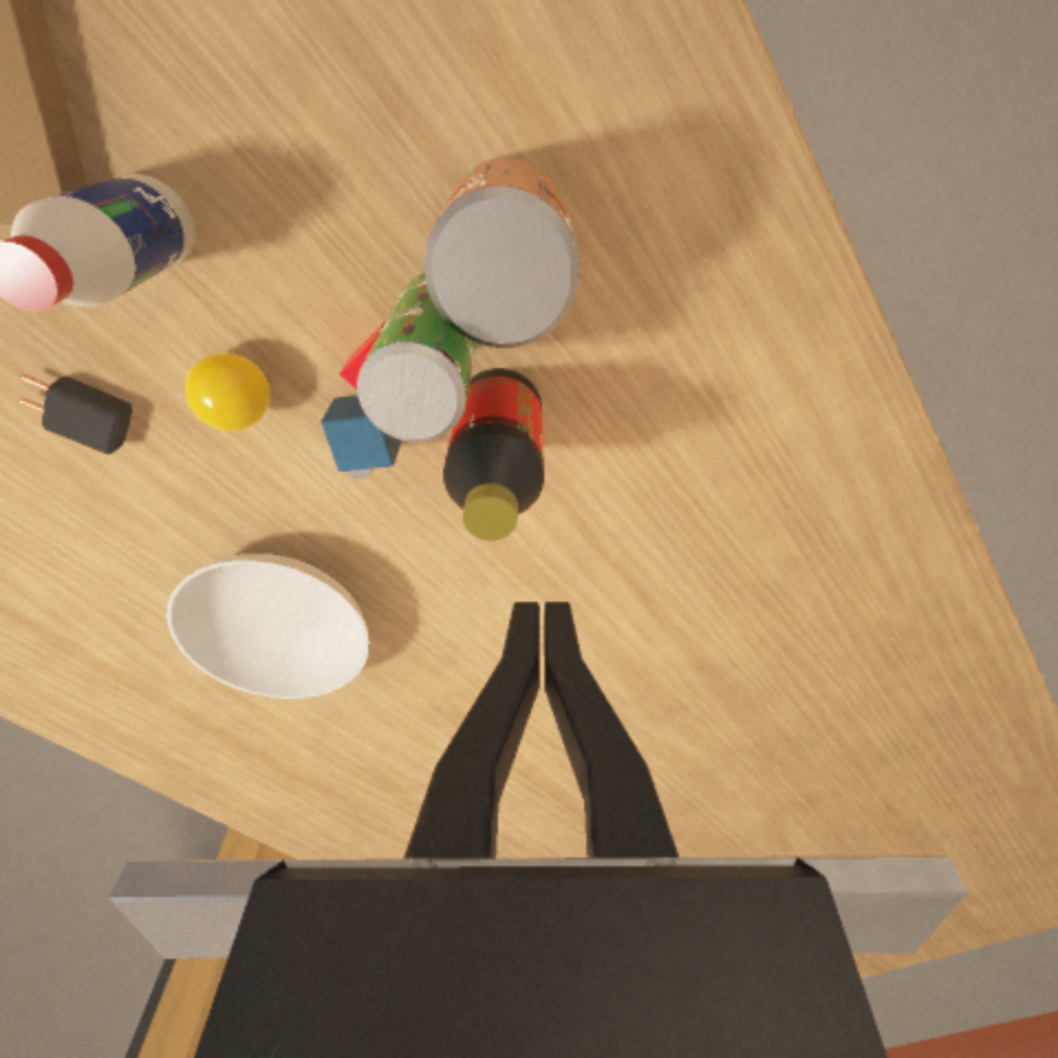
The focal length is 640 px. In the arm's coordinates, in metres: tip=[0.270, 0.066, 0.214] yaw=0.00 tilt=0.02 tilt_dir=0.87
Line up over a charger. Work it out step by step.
Charger: at (82, 413)
Spot straight below the gripper: (536, 330)
Gap right in the picture: about -0.307 m
Gap up in the picture: about -0.088 m
Picture right, in the arm's axes = (cos(yaw), sin(yaw)) = (cos(0.00), sin(0.00)) = (1.000, 0.000)
Picture up, in the arm's axes = (-sin(yaw), cos(yaw)) = (0.000, 1.000)
Move = gap right * picture right + gap up * picture up = -0.307 * (1.000, 0.000) + (-0.088) * (0.000, 1.000) = (-0.307, -0.088) m
Target = tip + move = (0.270, 0.066) + (-0.307, -0.088) = (-0.037, -0.022) m
Distance to move = sqrt((-0.307)^2 + (-0.088)^2) = 0.319 m
Lined up before the move (within 0.02 m)? 0.319 >= 0.02, so no
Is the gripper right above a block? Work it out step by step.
Block: at (358, 437)
Spot straight below the gripper: (536, 330)
Gap right in the picture: about -0.120 m
Gap up in the picture: about -0.098 m
Picture right, in the arm's axes = (cos(yaw), sin(yaw)) = (cos(0.00), sin(0.00)) = (1.000, 0.000)
Picture up, in the arm's axes = (-sin(yaw), cos(yaw)) = (0.000, 1.000)
Move = gap right * picture right + gap up * picture up = -0.120 * (1.000, 0.000) + (-0.098) * (0.000, 1.000) = (-0.120, -0.098) m
Target = tip + move = (0.270, 0.066) + (-0.120, -0.098) = (0.150, -0.032) m
Distance to move = sqrt((-0.120)^2 + (-0.098)^2) = 0.155 m
Lined up (within 0.02 m)? 0.155 >= 0.02, so no
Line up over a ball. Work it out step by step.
Ball: at (228, 391)
Spot straight below the gripper: (536, 330)
Gap right in the picture: about -0.194 m
Gap up in the picture: about -0.061 m
Picture right, in the arm's axes = (cos(yaw), sin(yaw)) = (cos(0.00), sin(0.00)) = (1.000, 0.000)
Picture up, in the arm's axes = (-sin(yaw), cos(yaw)) = (0.000, 1.000)
Move = gap right * picture right + gap up * picture up = -0.194 * (1.000, 0.000) + (-0.061) * (0.000, 1.000) = (-0.194, -0.061) m
Target = tip + move = (0.270, 0.066) + (-0.194, -0.061) = (0.076, 0.005) m
Distance to move = sqrt((-0.194)^2 + (-0.061)^2) = 0.203 m
Lined up before the move (within 0.02 m)? 0.203 >= 0.02, so no
